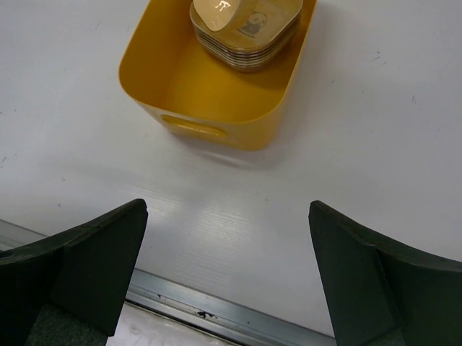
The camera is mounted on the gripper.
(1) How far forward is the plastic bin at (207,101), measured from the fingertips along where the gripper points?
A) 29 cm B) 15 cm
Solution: A
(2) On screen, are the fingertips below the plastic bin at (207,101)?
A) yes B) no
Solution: A
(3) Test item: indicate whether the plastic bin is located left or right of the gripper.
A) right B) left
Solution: B
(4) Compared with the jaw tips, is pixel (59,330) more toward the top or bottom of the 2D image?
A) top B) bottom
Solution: B
